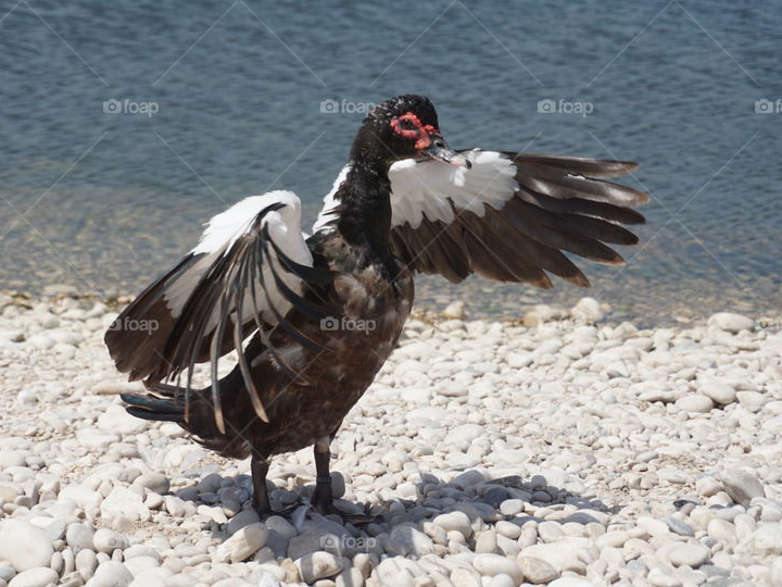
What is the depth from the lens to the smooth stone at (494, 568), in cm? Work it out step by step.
Edge pixels: (473, 558), (522, 581)
Real span parallel to the image plane ≈ 19.1 cm
Apparent span = √((522 - 473)² + (581 - 558)²) = 54 px
Focal length ≈ 1060 px
Depth = focal length · real span / apparent span = 1060 · 19.1 / 54 = 374.9 cm
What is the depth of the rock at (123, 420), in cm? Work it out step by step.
Edge pixels: (96, 422), (148, 422)
Real span parallel to the image plane ≈ 25.3 cm
Apparent span = 148 - 96 = 52 px
Depth = focal length · real span / apparent span = 1060 · 25.3 / 52 = 515.7 cm
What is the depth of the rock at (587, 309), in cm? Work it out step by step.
Edge pixels: (569, 310), (603, 310)
Real span parallel to the image plane ≈ 23.8 cm
Apparent span = 603 - 569 = 34 px
Depth = focal length · real span / apparent span = 1060 · 23.8 / 34 = 742.0 cm
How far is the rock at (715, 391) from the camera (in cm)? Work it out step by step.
Edge pixels: (705, 381), (733, 402)
Real span parallel to the image plane ≈ 18.5 cm
Apparent span = √((733 - 705)² + (402 - 381)²) = 35 px
Depth = focal length · real span / apparent span = 1060 · 18.5 / 35 = 560.3 cm
